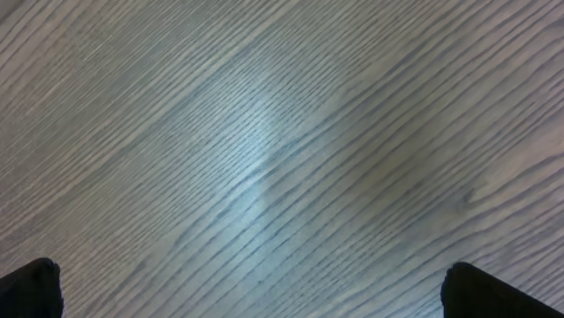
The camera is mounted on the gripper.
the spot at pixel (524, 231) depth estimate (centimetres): 30.7
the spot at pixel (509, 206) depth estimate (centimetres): 30.6
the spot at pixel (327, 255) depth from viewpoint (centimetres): 31.9
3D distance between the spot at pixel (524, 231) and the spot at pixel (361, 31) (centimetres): 20.0
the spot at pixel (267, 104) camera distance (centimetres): 31.5
